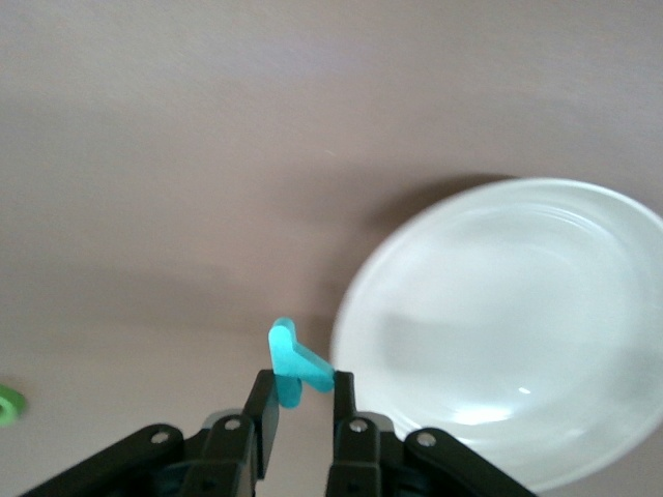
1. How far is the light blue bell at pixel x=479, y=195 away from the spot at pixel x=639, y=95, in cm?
not in view
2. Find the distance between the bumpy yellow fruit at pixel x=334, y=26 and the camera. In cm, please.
not in view
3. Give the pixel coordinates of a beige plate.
x=507, y=331
